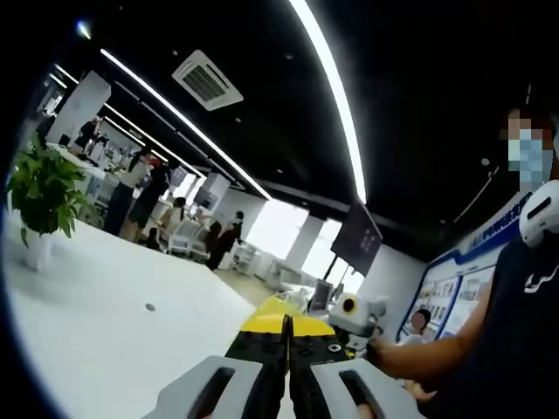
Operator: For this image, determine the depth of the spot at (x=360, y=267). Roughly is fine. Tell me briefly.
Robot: The camera is 1.2 m from the spot at (x=360, y=267).
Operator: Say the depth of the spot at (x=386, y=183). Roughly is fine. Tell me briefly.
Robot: About 2.6 m.
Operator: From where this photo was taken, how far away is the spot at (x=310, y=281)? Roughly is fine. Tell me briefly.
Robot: It's about 4.8 m away.
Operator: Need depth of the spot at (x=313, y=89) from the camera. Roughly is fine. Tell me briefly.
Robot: Maybe 1.5 m.
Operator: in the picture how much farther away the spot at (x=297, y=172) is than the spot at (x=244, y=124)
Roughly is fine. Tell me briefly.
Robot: The spot at (x=297, y=172) is farther by 1.0 m.
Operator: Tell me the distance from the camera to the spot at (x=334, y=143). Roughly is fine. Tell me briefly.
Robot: Around 2.3 m.
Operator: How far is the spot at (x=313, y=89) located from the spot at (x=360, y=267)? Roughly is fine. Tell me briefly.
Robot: Looks like 1.8 m.
